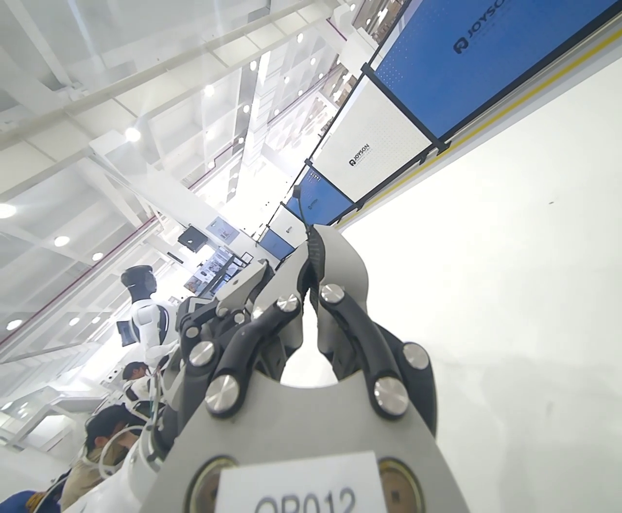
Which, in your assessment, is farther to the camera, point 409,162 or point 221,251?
point 221,251

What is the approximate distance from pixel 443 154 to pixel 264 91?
640.3 cm

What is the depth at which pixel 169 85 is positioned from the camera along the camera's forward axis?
4410mm

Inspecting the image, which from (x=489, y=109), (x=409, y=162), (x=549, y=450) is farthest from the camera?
(x=409, y=162)

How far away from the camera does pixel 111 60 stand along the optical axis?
12.953 ft

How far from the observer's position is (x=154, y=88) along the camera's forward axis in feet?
14.085

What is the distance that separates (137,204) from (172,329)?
6.065 m

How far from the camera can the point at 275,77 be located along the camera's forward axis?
6433 mm

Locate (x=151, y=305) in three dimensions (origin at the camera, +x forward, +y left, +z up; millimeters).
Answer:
(1279, 973, -366)

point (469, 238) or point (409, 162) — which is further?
point (409, 162)

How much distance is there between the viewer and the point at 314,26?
644.1cm

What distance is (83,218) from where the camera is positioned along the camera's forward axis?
195.17 inches

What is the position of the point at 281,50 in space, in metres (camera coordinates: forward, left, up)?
(6.081, 0.940, 5.396)

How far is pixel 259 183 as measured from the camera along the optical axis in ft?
23.287

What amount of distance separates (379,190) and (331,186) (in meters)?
0.666

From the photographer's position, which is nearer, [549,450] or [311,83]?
[549,450]

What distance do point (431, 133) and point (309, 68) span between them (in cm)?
687.4

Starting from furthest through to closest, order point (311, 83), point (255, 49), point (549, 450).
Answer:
1. point (311, 83)
2. point (255, 49)
3. point (549, 450)

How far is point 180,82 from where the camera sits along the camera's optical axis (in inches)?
177.34

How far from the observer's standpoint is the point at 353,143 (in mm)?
2449

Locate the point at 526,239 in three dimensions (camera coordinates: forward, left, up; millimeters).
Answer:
(201, -194, 4)

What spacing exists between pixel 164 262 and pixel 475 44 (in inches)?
283.85

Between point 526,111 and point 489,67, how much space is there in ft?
1.549
